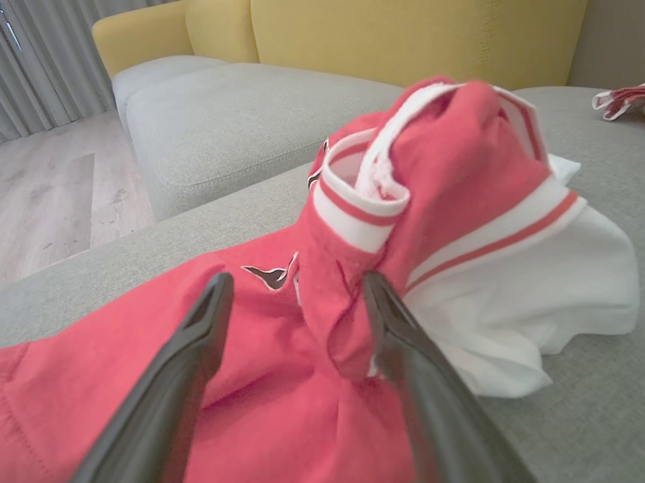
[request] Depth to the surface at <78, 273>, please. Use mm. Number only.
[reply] 256
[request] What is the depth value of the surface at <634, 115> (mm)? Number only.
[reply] 370
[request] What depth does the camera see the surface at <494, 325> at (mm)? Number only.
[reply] 136
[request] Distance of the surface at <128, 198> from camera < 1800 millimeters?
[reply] yes
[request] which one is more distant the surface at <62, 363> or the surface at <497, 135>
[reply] surface at <62, 363>
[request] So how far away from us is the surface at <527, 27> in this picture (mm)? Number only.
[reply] 612
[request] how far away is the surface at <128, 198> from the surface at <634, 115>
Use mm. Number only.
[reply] 1458
